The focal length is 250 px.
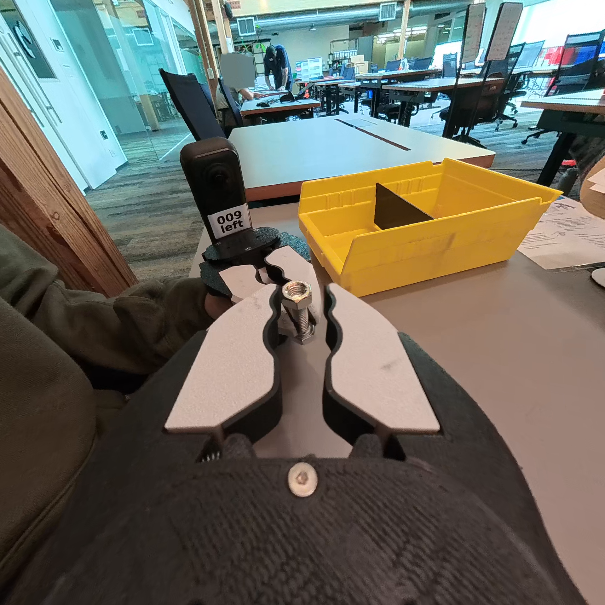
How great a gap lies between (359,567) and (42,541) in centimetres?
23.5

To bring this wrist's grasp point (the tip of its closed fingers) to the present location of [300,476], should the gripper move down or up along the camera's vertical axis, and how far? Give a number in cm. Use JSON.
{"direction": "down", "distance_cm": 4.4}

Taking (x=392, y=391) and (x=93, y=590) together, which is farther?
(x=392, y=391)

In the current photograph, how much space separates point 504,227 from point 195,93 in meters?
1.313

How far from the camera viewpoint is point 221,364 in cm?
8.0

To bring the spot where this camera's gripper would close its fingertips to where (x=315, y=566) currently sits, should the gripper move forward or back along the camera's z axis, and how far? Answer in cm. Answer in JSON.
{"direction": "back", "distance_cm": 10.5}

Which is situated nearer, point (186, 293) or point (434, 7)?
point (186, 293)

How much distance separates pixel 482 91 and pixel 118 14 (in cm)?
547.2

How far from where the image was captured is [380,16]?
4956 mm

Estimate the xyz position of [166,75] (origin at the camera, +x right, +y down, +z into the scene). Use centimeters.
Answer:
(-45.4, -75.9, 84.9)

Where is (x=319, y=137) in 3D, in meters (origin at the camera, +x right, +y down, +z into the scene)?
(0.070, -0.674, 1.035)

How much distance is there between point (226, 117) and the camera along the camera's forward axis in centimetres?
288.3

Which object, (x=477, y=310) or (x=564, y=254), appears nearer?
(x=477, y=310)

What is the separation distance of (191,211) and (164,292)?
2.638 m

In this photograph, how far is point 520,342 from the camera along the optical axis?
0.278 m

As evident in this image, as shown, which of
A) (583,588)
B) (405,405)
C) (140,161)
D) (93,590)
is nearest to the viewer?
(93,590)

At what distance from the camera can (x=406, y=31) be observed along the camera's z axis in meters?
4.970

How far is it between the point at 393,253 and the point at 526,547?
0.290 meters

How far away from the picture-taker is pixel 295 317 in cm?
15.3

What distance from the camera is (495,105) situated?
2.777m

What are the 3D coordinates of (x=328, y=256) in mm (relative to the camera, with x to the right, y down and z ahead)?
(35, -62, 344)

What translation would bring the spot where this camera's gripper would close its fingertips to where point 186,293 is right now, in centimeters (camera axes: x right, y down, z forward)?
(-13.5, -0.3, 14.8)

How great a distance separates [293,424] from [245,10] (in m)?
7.476

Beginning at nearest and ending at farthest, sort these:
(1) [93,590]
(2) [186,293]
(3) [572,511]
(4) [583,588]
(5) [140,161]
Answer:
(1) [93,590] < (4) [583,588] < (3) [572,511] < (2) [186,293] < (5) [140,161]

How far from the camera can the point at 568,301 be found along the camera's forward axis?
316 mm

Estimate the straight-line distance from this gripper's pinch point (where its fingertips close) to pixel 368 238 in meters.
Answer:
0.164

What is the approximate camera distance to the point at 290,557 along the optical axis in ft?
0.134
